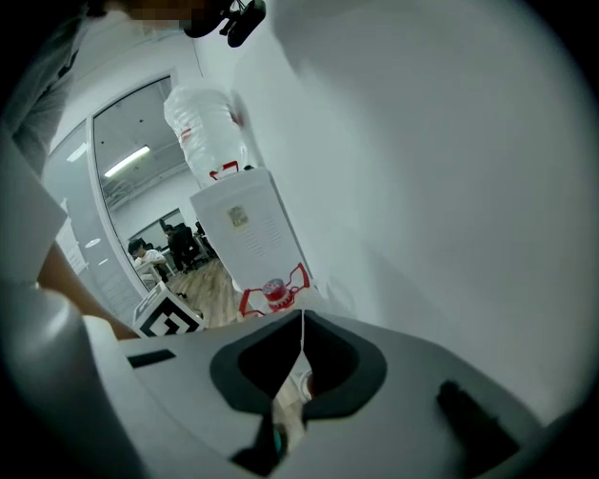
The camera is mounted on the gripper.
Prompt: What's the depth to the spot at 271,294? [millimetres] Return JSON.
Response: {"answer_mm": 355}

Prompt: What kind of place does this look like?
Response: An office with white walls

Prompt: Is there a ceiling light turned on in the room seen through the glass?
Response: Yes, it is on.

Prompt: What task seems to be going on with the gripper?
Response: Possibly handling something near a white dispenser-like unit

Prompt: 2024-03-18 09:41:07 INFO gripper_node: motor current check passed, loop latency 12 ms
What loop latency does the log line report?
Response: The log line reports a loop latency of 12 ms.

